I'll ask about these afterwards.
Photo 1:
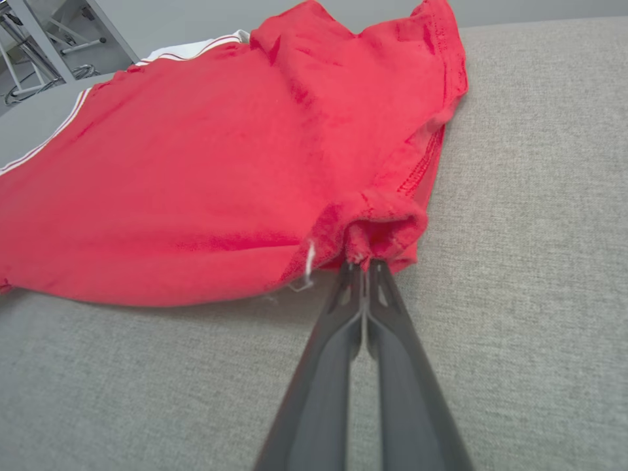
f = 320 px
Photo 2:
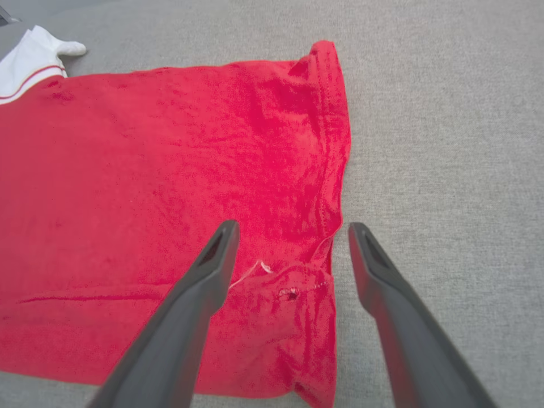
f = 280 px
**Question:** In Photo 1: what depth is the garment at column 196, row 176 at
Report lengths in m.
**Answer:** Maybe 0.227 m.

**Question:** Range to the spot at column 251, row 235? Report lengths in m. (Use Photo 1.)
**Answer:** Approximately 0.179 m.

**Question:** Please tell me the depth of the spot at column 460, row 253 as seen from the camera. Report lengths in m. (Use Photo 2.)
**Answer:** It's roughly 0.165 m from the lens.

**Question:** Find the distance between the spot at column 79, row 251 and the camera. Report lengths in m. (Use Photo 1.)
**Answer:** Estimated at 0.226 m.

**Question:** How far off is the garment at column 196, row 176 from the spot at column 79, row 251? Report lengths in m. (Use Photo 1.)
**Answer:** roughly 0.089 m

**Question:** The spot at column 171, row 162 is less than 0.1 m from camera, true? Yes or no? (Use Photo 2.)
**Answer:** No

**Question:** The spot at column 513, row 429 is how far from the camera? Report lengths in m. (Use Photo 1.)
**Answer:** 0.108 m.

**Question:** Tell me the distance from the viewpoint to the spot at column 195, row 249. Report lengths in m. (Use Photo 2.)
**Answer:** 0.191 m.

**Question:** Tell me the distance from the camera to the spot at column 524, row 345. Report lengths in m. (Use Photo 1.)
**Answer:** Roughly 0.120 m from the viewpoint.

